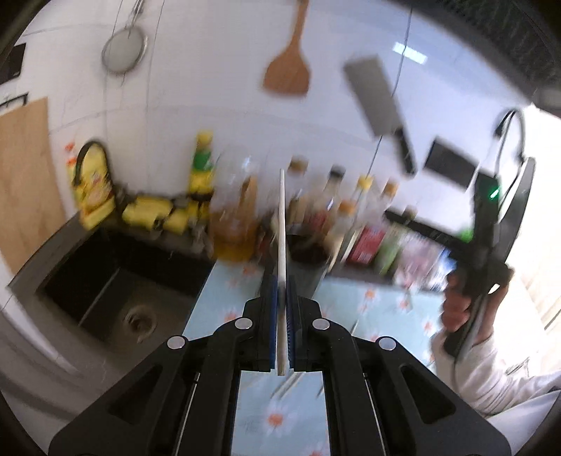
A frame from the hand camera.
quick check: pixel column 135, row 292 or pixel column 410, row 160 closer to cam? pixel column 410, row 160
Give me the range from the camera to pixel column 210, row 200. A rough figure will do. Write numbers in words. forty-nine centimetres
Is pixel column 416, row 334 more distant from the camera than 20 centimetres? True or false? true
